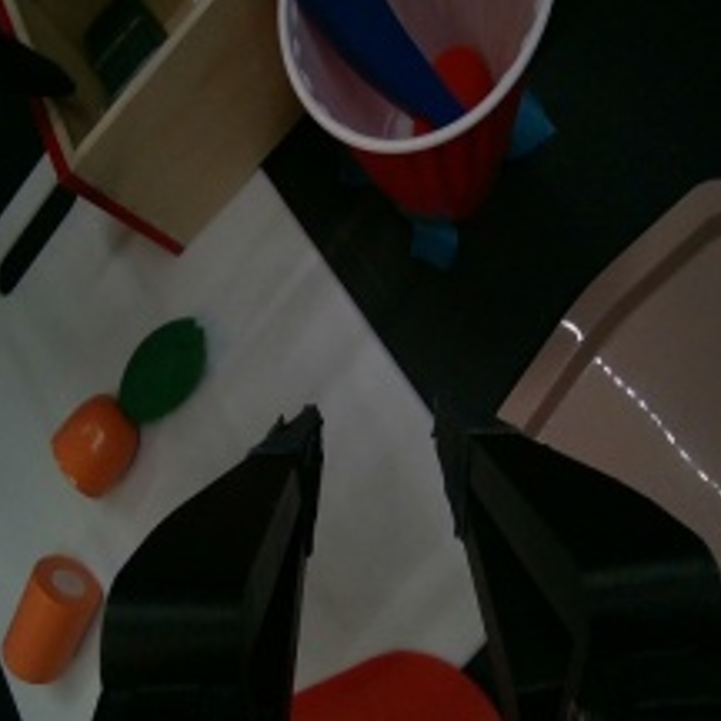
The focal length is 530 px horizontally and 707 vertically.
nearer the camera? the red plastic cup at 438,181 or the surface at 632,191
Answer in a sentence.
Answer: Of the surface at 632,191 and the red plastic cup at 438,181, the one nearer the lens is the red plastic cup at 438,181.
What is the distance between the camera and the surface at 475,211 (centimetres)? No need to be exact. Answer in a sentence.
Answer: Along the camera's viewing axis, the surface at 475,211 is 27 centimetres out.
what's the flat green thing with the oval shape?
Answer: it looks like a green toy leaf, lying on the white cloth.
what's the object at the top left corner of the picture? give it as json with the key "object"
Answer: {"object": "open wooden box with red edges"}
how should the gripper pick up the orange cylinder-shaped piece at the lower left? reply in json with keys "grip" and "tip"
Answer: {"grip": "close the fingers across its rounded sides", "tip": "line up with it first and squeeze gently so it doesn't roll away"}
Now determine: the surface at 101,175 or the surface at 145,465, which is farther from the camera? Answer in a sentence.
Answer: Between the surface at 101,175 and the surface at 145,465, the more distant from the lens is the surface at 145,465.
